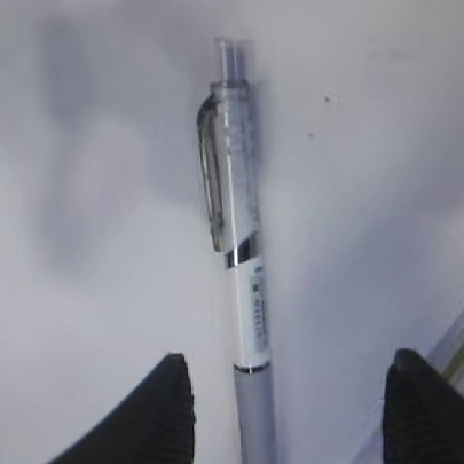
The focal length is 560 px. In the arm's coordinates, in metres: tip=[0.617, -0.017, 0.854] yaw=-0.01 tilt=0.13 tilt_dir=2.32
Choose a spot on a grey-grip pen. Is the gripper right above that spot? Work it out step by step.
Grey-grip pen: pixel (243, 295)
Spot straight below the gripper: (296, 270)
Error right in the picture ≈ -0.016 m
Error up in the picture ≈ -0.005 m
Picture right, in the arm's axes = (cos(yaw), sin(yaw)) = (cos(-0.01), sin(-0.01)) = (1.000, -0.010)
Picture up, in the arm's axes = (-sin(yaw), cos(yaw)) = (0.010, 1.000)
Move = error right × picture right + error up × picture up = -0.016 × (1.000, -0.010) + (-0.005) × (0.010, 1.000) = (-0.016, -0.005) m
Target = tip + move = (0.617, -0.017) + (-0.016, -0.005) = (0.601, -0.022) m
Distance to move = √((-0.016)² + (-0.005)²) = 0.017 m
Lined up (within 0.02 m)? 0.017 < 0.02, so yes
